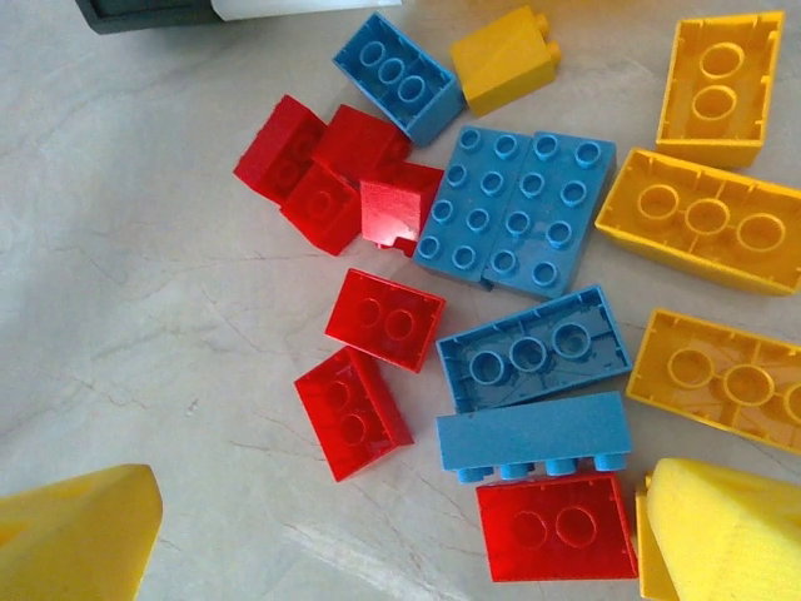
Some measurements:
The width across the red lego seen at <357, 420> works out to 36 mm.
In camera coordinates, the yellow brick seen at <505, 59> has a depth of 212 mm.
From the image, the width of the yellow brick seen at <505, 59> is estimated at 38 mm.
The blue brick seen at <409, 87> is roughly 31 mm across.
